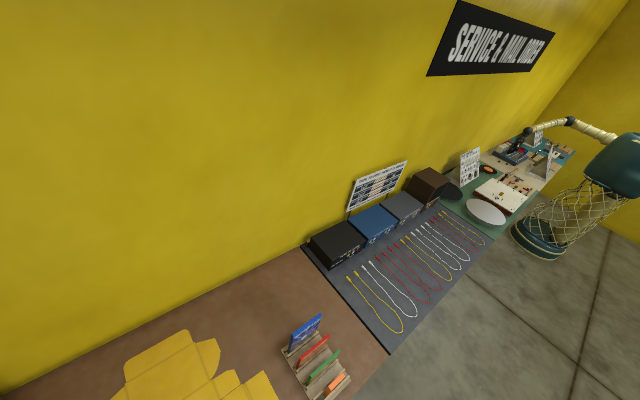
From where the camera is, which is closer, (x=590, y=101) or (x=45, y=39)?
(x=45, y=39)

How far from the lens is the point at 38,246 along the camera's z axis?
0.59 metres

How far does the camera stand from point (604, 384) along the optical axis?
6.427 feet

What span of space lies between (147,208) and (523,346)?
2.91 metres

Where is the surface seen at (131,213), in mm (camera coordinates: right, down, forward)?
(-536, 38, 690)

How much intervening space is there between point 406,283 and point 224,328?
950 millimetres

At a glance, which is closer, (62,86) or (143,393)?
(62,86)

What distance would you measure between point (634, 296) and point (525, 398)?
2.30 m

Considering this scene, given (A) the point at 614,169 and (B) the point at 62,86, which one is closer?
(B) the point at 62,86

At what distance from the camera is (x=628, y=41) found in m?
3.09

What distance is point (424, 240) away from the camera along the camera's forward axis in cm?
164.0

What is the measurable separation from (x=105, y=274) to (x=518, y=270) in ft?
11.72

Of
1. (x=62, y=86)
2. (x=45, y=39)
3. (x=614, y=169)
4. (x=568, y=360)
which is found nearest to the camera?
(x=45, y=39)

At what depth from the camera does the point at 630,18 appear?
3029 mm

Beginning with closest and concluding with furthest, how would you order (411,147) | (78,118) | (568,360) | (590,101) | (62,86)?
(62,86), (78,118), (411,147), (568,360), (590,101)

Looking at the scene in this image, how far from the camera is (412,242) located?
159.9 cm

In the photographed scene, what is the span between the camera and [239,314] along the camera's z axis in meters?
1.08

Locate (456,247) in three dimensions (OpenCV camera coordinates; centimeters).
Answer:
(92.3, 32.1, 164.2)

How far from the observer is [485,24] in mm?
1254

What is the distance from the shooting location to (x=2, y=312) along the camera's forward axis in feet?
2.08

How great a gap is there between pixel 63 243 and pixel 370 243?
1.32 metres

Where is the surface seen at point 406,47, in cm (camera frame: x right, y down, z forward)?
(35.3, -62.3, 99.3)

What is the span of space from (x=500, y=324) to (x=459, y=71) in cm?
219.9
